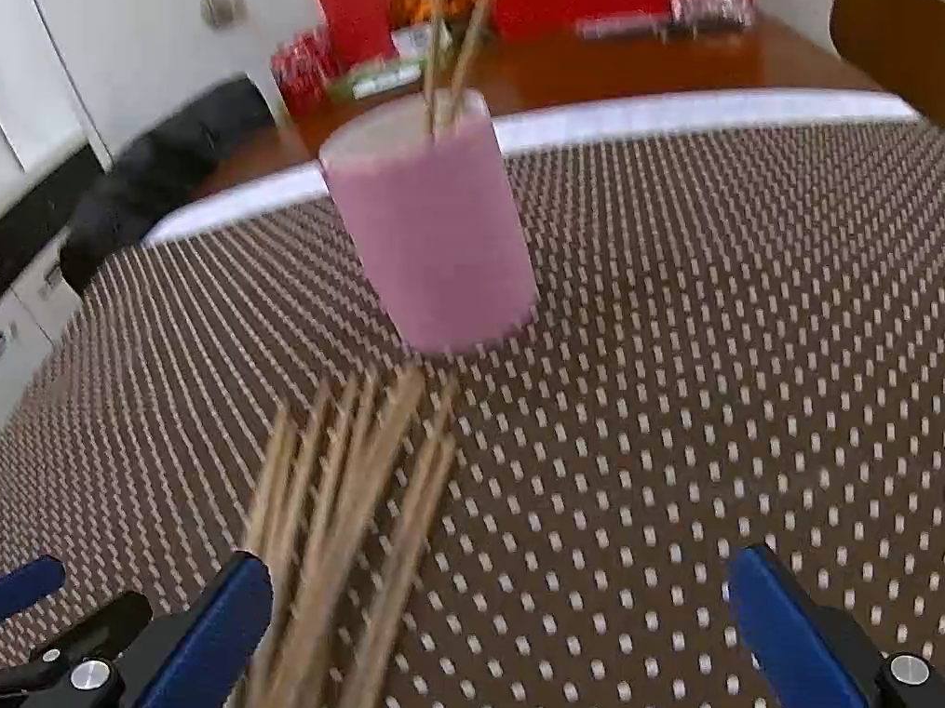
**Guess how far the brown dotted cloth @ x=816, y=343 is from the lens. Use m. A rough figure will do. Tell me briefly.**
The z-distance from the camera to the brown dotted cloth @ x=816, y=343 is 0.23 meters.

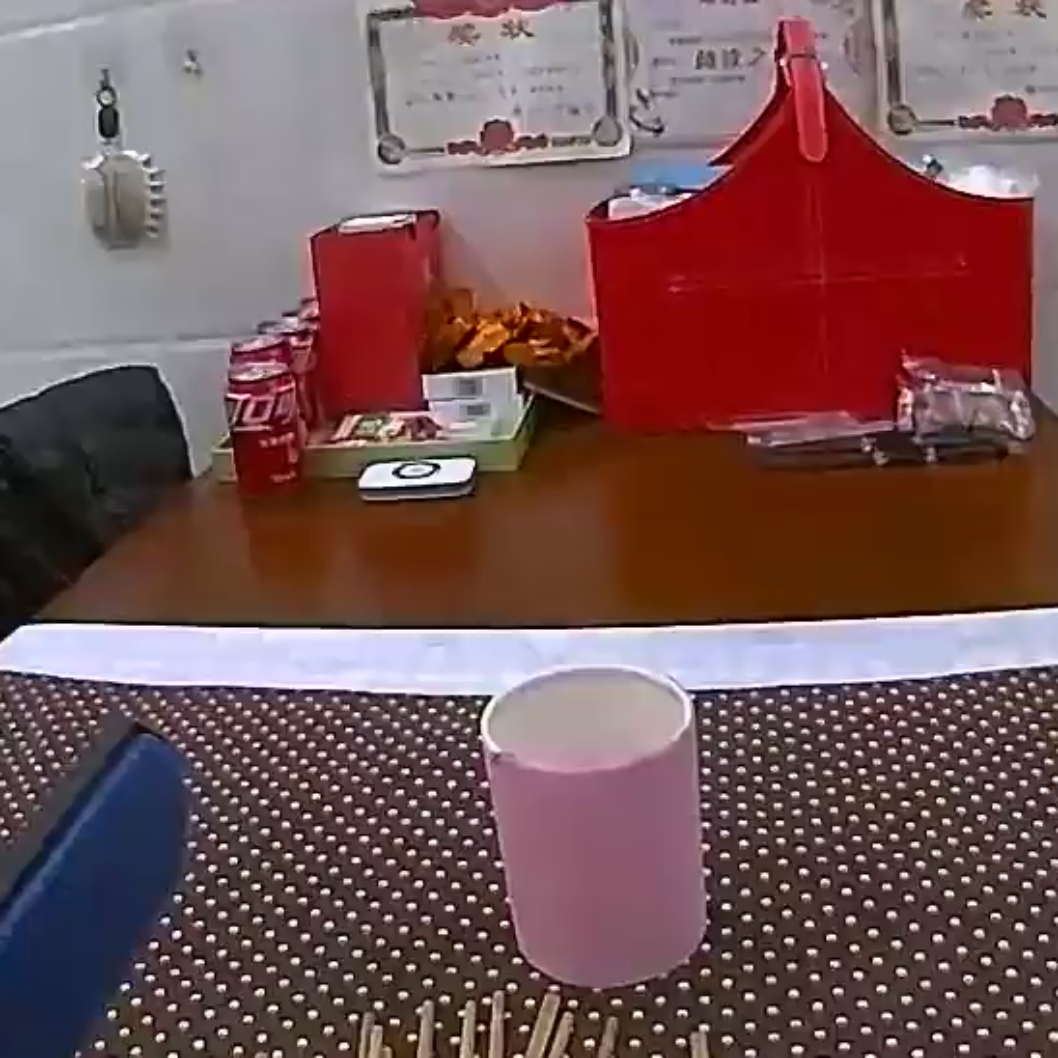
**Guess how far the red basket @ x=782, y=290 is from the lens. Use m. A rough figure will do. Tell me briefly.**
The z-distance from the camera to the red basket @ x=782, y=290 is 1.08 meters.

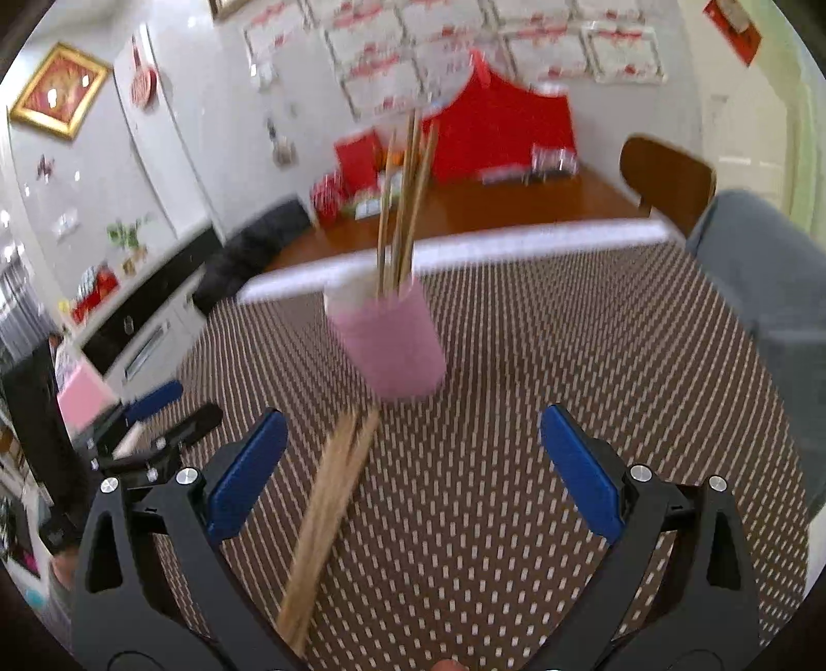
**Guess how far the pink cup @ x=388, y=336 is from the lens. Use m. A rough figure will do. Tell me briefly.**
The z-distance from the camera to the pink cup @ x=388, y=336 is 0.24 meters.

